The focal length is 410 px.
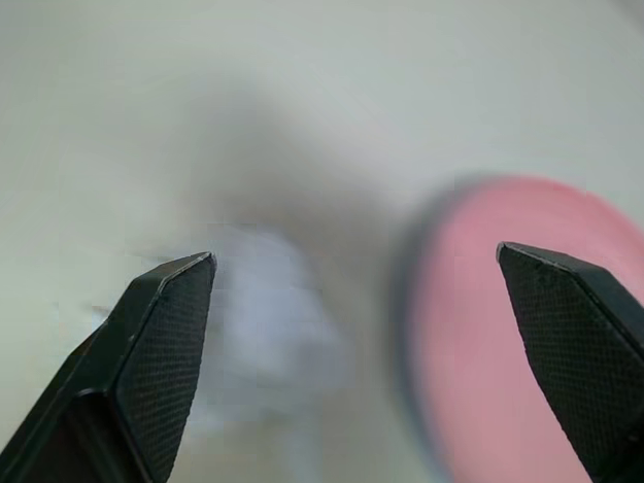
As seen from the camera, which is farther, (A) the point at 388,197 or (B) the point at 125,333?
(A) the point at 388,197

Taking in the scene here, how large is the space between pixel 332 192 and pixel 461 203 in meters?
0.08

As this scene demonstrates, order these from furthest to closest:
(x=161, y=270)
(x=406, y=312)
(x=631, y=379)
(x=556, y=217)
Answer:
1. (x=556, y=217)
2. (x=406, y=312)
3. (x=161, y=270)
4. (x=631, y=379)

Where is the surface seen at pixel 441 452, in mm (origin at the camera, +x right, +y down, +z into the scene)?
(46, 81, 155)

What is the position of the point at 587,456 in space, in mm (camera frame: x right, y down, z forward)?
(45, 37, 69)

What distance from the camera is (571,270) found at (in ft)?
0.24

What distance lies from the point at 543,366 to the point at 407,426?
0.09m

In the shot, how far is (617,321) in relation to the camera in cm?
6.3

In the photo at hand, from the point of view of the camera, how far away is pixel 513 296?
9.6cm

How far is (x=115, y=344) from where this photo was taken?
0.201ft

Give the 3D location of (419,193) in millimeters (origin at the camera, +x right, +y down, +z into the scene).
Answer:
(53, -26, 219)

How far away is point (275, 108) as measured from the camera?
0.676 feet

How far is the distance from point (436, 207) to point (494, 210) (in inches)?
1.25

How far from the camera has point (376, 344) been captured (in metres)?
0.17

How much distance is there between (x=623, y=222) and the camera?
11.03 inches

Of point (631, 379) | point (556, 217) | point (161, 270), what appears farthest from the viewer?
point (556, 217)

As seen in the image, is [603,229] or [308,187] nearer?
[308,187]

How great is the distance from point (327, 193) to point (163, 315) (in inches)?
5.35

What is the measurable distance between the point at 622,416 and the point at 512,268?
0.04 metres

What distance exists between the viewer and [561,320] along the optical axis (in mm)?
76

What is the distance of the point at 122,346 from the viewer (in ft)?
0.20

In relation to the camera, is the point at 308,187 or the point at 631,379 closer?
the point at 631,379

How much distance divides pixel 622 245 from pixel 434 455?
0.693ft
